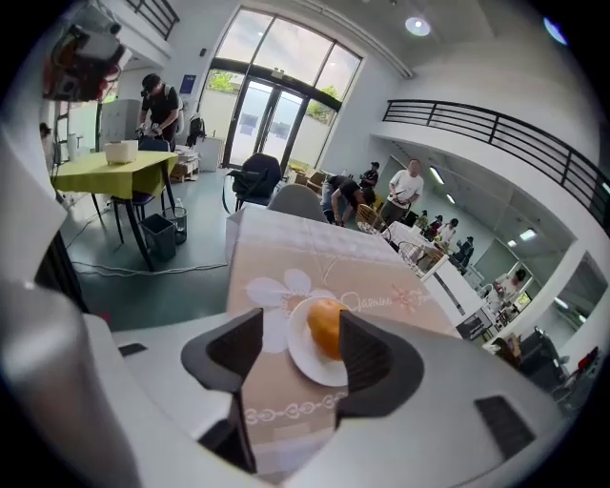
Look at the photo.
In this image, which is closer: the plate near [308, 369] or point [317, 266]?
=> the plate near [308, 369]
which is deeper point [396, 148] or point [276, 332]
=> point [396, 148]
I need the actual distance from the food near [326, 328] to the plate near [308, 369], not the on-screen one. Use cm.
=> approx. 6.5 centimetres
